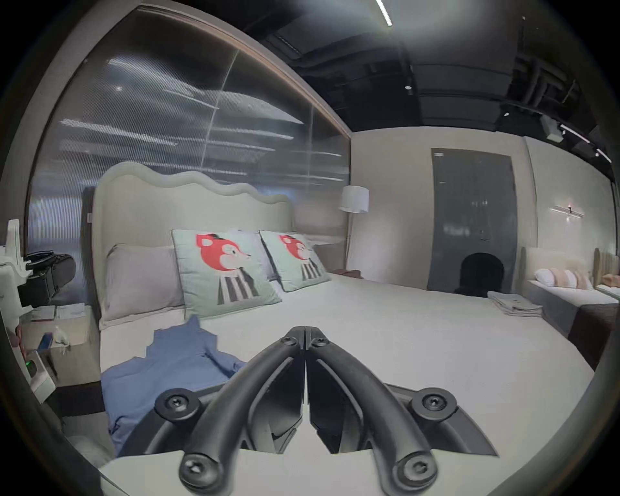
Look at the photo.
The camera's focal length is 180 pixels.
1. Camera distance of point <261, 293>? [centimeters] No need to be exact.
72
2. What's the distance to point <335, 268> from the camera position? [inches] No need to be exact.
105
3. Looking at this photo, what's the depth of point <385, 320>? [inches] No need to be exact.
25
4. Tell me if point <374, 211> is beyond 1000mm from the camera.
yes
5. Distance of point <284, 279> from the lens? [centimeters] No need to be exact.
97
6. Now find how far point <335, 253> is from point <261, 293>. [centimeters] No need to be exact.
202
